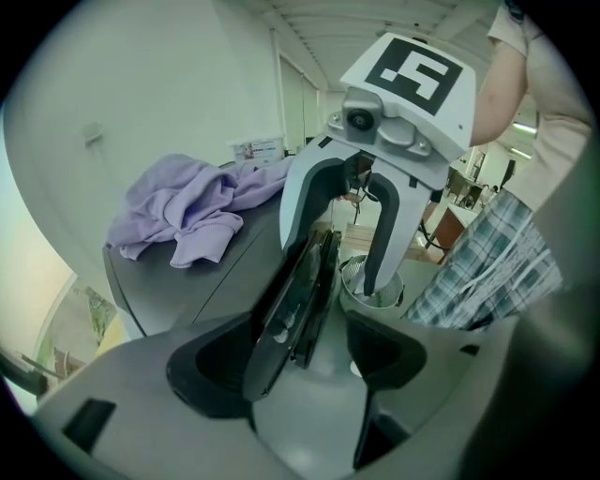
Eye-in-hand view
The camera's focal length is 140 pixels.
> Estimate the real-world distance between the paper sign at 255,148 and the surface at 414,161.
About 38.0 centimeters.
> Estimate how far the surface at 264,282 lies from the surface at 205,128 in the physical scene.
About 114.2 centimeters.
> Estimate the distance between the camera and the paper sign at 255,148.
About 34.1 centimeters.
